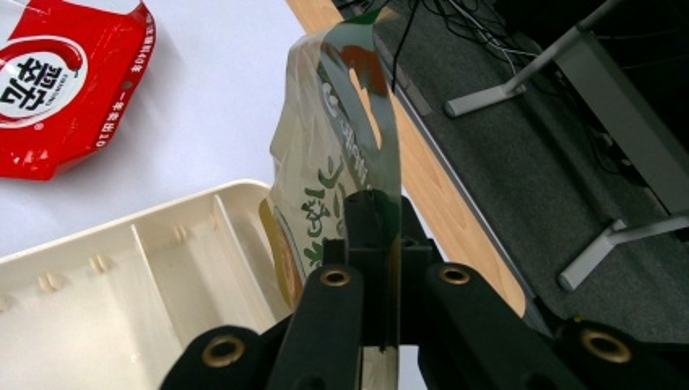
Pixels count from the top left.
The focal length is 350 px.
closer: the spot at (221,187) or the spot at (517,194) = spot at (221,187)
estimated depth of the spot at (259,255) (m) = 0.3
the spot at (662,239) z-depth (m) = 1.7
measured depth of the spot at (504,132) (m) = 1.5
sensor-to-spot at (442,151) distance (m) = 1.3
the spot at (522,18) distance from viewpoint (m) = 1.8
